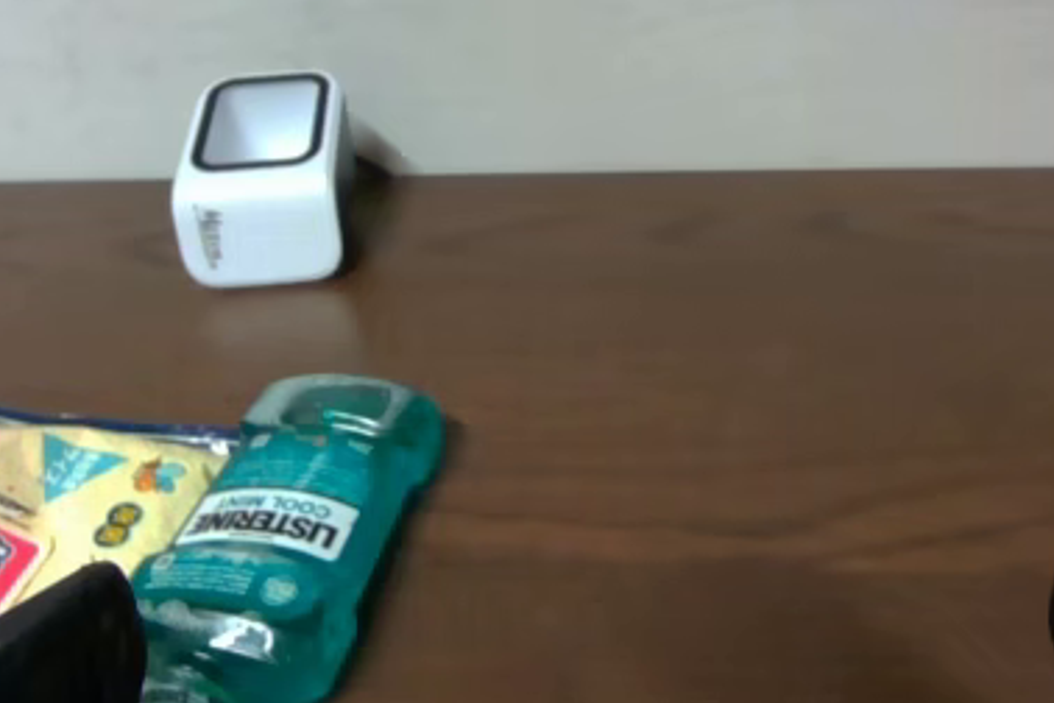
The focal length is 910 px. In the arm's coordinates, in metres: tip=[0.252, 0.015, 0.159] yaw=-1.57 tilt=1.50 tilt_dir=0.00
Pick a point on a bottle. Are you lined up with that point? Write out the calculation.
Bottle: pixel (249, 595)
Going straight down, the gripper lands: below the image
Error right in the image ~ -0.100 m
Error up in the image ~ 0.122 m
Image right, in the arm's axes = (cos(yaw), sin(yaw)) = (cos(-1.57), sin(-1.57)) = (0.001, -1.000)
Image up, in the arm's axes = (-sin(yaw), cos(yaw)) = (1.000, 0.001)
Move = error right * image right + error up * image up = -0.100 * (0.001, -1.000) + 0.122 * (1.000, 0.001) = (0.122, 0.100) m
New position = tip + move = (0.252, 0.015) + (0.122, 0.100) = (0.374, 0.115) m
Length of the move = sqrt(0.122**2 + 0.100**2) = 0.158 m
Lined up (within 0.02 m)? 0.158 >= 0.02, so no
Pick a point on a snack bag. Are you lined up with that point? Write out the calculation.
Snack bag: pixel (6, 506)
Going straight down, the gripper lands: below the image
Error right in the image ~ -0.195 m
Error up in the image ~ 0.162 m
Image right, in the arm's axes = (cos(yaw), sin(yaw)) = (cos(-1.57), sin(-1.57)) = (0.001, -1.000)
Image up, in the arm's axes = (-sin(yaw), cos(yaw)) = (1.000, 0.001)
Move = error right * image right + error up * image up = -0.195 * (0.001, -1.000) + 0.162 * (1.000, 0.001) = (0.162, 0.195) m
New position = tip + move = (0.252, 0.015) + (0.162, 0.195) = (0.414, 0.210) m
Length of the move = sqrt(0.162**2 + 0.195**2) = 0.254 m
Lined up (within 0.02 m)? 0.254 >= 0.02, so no
